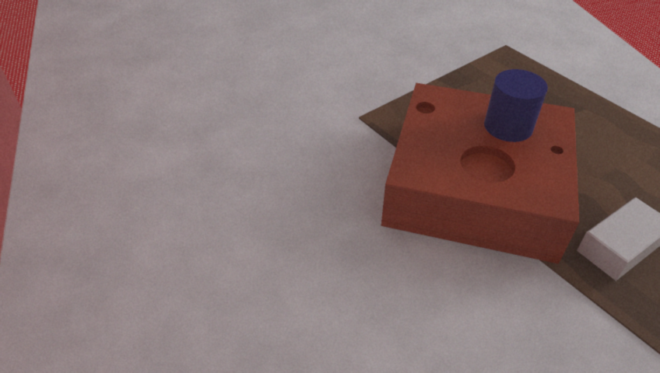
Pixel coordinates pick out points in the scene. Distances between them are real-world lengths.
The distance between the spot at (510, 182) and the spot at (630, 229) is 3.9 in.
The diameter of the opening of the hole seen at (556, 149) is 0.4 in.
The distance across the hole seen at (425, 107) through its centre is 0.7 in.
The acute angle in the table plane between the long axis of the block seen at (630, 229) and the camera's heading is 55°.
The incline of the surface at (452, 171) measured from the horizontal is 0°.
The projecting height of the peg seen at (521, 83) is 1.7 in.
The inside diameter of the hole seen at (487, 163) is 1.7 in.
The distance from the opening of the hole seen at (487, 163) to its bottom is 0.3 in.
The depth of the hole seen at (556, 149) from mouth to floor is 0.2 in.
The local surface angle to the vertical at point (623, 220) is 90°.
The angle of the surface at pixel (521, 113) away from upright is 0°.
